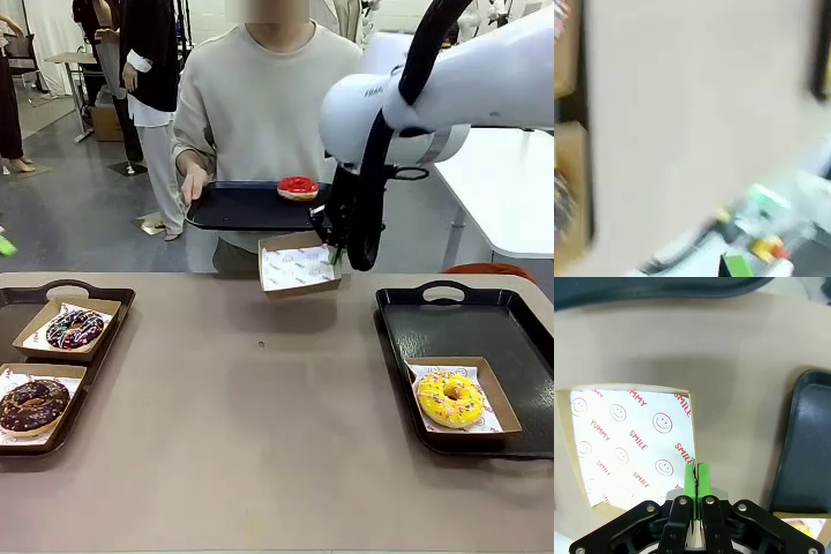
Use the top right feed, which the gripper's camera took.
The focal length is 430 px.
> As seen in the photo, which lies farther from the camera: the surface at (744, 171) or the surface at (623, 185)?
The surface at (744, 171).
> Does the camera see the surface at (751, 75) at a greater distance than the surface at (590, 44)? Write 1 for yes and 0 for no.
1
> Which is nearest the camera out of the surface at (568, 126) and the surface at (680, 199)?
The surface at (568, 126).
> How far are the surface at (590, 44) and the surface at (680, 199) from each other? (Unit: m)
Approx. 0.263 meters.
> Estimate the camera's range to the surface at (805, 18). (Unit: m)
Approx. 0.672 meters.
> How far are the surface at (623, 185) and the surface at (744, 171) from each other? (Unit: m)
Approx. 0.272 meters.
